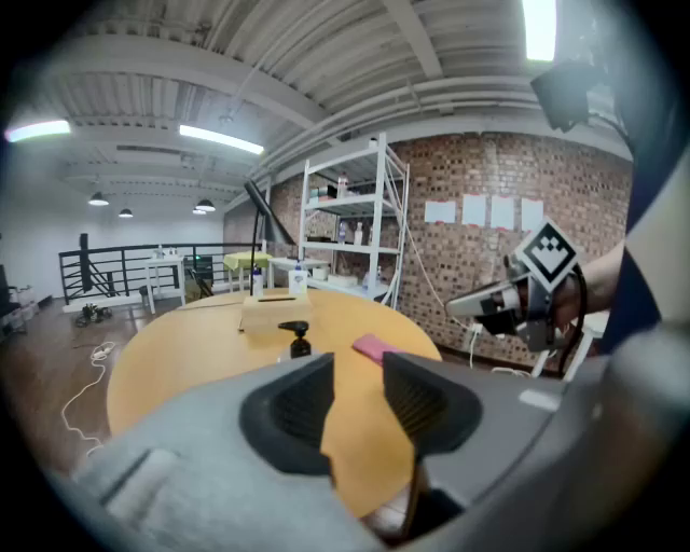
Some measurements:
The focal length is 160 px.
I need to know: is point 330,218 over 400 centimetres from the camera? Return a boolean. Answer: False
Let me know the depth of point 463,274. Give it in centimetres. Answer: 129.4 centimetres.
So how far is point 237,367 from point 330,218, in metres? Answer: Just about 2.251 metres.
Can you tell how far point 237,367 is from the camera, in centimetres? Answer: The camera is 29.3 centimetres from point 237,367.
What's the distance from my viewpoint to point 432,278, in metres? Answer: Approximately 1.471 metres.
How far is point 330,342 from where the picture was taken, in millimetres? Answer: Maybe 450 millimetres.
